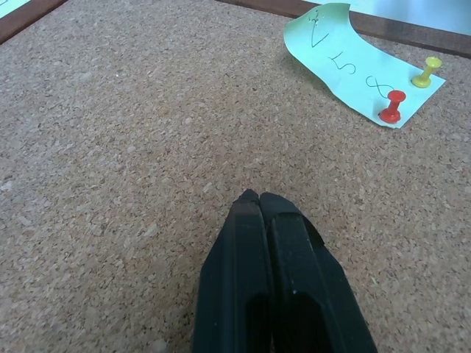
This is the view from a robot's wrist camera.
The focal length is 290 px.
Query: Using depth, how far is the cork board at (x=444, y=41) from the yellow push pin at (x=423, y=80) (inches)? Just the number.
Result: 1.6
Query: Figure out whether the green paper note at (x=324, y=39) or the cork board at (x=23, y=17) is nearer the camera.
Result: green paper note
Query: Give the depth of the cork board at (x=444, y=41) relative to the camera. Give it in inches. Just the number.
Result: 6.2
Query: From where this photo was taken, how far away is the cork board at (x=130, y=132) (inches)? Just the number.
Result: 4.9
